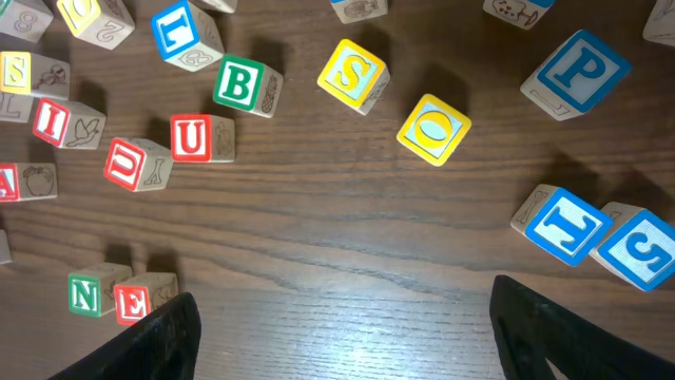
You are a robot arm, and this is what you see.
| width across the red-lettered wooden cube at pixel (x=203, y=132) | 4.0 cm |
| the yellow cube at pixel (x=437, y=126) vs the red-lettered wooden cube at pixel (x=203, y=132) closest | The yellow cube |
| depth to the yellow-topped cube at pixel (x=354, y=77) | 19.1 cm |
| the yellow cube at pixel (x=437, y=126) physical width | 2.9 cm |
